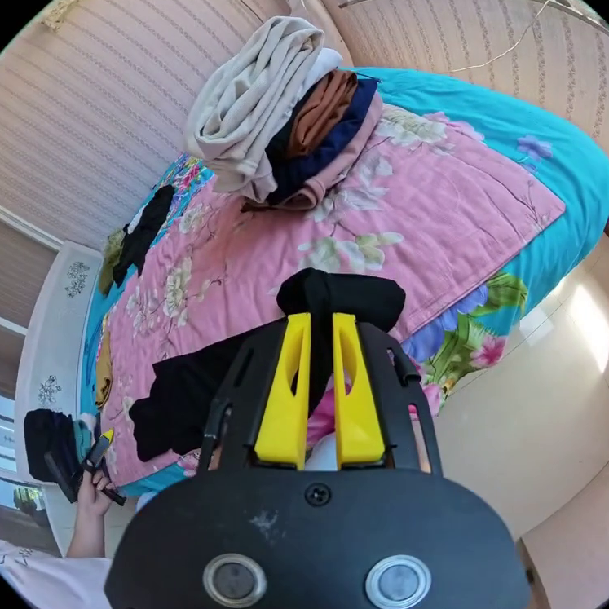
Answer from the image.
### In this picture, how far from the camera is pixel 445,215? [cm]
Roughly 29.8 cm from the viewpoint.

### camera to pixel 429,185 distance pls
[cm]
It's roughly 33.4 cm from the lens.

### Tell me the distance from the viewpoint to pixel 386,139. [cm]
I'd estimate 41.6 cm.

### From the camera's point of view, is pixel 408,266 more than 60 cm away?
No

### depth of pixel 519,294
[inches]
Depth: 9.1 in.

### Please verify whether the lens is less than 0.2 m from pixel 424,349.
No

